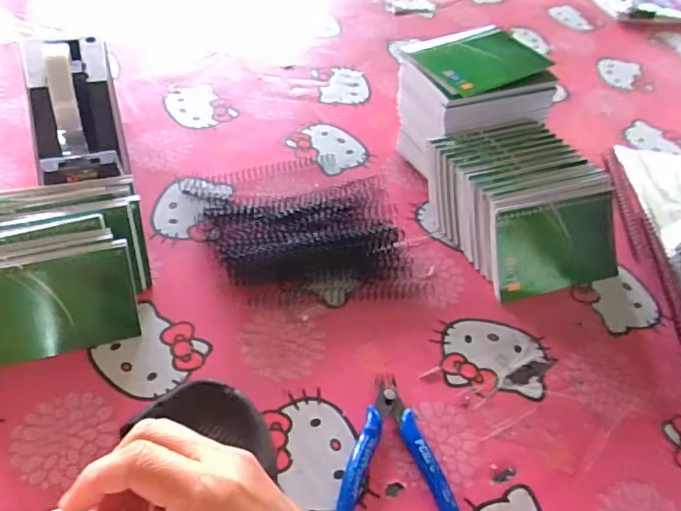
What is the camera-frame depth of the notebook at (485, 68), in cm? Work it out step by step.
Edges: (401, 55), (552, 65)
Physical size across the view ≈ 14.8 cm
Size in pixels = sqrt((552 - 401)^2 + (65 - 55)^2) = 151 px
Focal length ≈ 550 px
Distance from the camera = focal length * physical size / size in pixels = 550 * 14.8 / 151 = 53.9 cm
